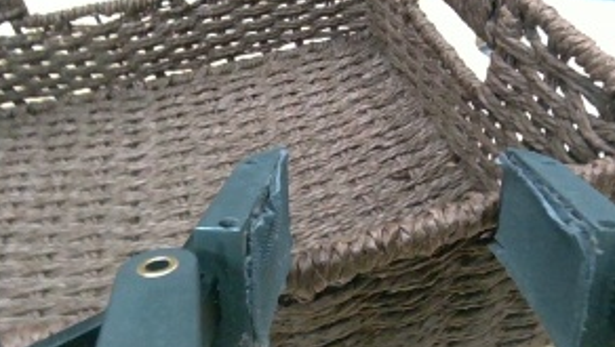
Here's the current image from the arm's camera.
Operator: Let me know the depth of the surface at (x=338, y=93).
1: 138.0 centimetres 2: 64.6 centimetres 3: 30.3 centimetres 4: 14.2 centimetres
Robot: 3
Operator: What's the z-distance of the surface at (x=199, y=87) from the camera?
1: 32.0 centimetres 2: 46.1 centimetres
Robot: 1
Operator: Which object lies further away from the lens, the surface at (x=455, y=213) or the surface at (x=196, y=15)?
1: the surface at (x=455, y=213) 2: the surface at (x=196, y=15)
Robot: 2
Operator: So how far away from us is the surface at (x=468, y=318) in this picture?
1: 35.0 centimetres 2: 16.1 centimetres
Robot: 2
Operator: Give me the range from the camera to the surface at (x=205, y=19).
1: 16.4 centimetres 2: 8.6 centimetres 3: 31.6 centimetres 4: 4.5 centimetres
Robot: 3
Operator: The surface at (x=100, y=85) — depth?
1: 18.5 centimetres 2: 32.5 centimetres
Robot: 2
